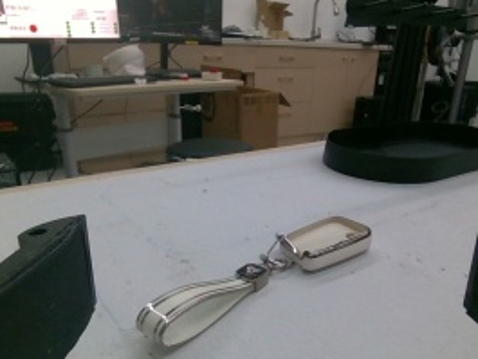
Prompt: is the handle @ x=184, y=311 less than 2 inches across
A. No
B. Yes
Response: B

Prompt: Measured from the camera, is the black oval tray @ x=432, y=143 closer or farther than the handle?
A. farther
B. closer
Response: A

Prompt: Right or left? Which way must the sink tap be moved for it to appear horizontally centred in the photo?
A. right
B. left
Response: B

